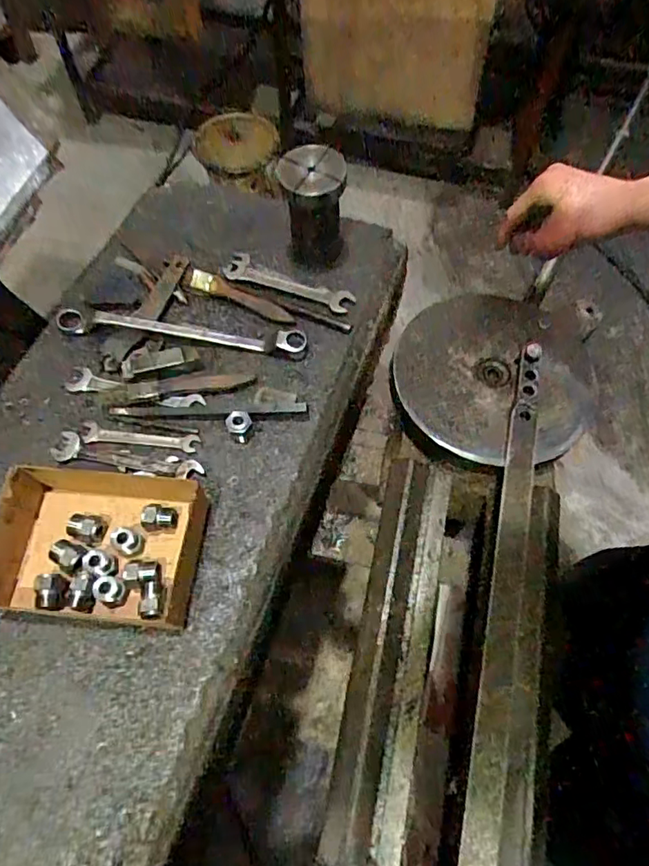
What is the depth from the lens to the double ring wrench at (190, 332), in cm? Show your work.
Opposite edges: (55, 318), (307, 343)
True size across the line of sight: about 26.0 cm
Size in pixels = sqrt((307 - 55)^2 + (343 - 318)^2) = 253 px
Focal length: about 550 px
Depth = focal length * true size / size in pixels = 550 * 26.0 / 253 = 56.5 cm
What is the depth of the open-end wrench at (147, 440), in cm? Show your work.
Opposite edges: (80, 432), (198, 444)
True size across the line of sight: about 11.2 cm
Size in pixels = sqrt((198 - 80)^2 + (444 - 432)^2) = 119 px
Depth = focal length * true size / size in pixels = 550 * 11.2 / 119 = 51.8 cm
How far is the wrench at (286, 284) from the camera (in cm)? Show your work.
Opposite edges: (227, 264), (354, 303)
True size across the line of sight: about 14.3 cm
Size in pixels = sqrt((354 - 227)^2 + (303 - 264)^2) = 133 px
Depth = focal length * true size / size in pixels = 550 * 14.3 / 133 = 59.1 cm
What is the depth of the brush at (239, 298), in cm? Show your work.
Opposite edges: (185, 275), (293, 317)
True size across the line of sight: about 12.2 cm
Size in pixels = sqrt((293 - 185)^2 + (317 - 275)^2) = 116 px
Depth = focal length * true size / size in pixels = 550 * 12.2 / 116 = 57.8 cm
